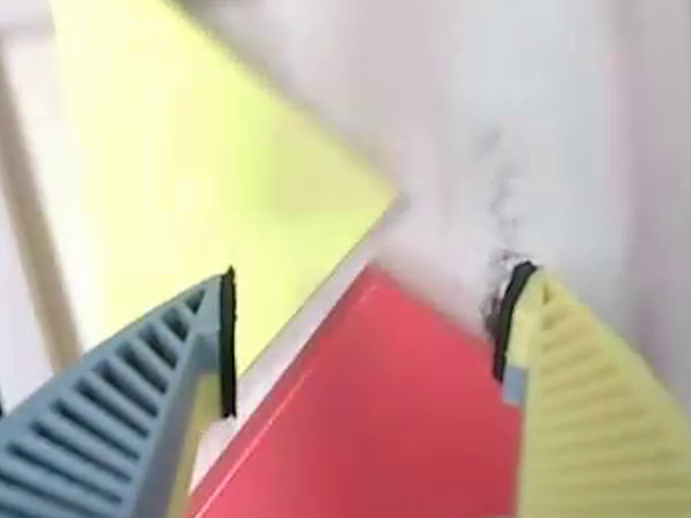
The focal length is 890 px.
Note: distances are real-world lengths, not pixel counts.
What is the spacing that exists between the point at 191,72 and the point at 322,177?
0.095ft

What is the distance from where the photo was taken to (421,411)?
0.563 feet

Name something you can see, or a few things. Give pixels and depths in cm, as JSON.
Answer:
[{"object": "yellow triangle", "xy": [197, 149], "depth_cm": 15.2}, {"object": "red triangle", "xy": [366, 435], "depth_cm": 17.1}]

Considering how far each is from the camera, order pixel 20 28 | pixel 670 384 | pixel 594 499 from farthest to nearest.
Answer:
pixel 670 384
pixel 20 28
pixel 594 499

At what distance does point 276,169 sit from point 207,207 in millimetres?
14

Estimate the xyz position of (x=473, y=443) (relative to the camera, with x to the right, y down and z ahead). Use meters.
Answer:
(0.024, 0.035, 0.175)

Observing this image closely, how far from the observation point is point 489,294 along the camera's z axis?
0.169 metres

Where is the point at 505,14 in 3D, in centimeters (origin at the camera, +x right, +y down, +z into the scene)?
(2.8, -4.3, 15.5)

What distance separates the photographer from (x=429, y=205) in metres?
0.163

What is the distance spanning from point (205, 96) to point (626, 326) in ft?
0.296

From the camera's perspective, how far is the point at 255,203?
157 mm

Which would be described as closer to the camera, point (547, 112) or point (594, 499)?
point (594, 499)

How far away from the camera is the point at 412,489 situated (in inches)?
6.91

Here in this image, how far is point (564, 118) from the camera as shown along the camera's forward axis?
16.2 cm

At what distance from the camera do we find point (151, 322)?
113mm

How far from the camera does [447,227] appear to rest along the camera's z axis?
0.165 meters

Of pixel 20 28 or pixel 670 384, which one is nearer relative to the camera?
pixel 20 28
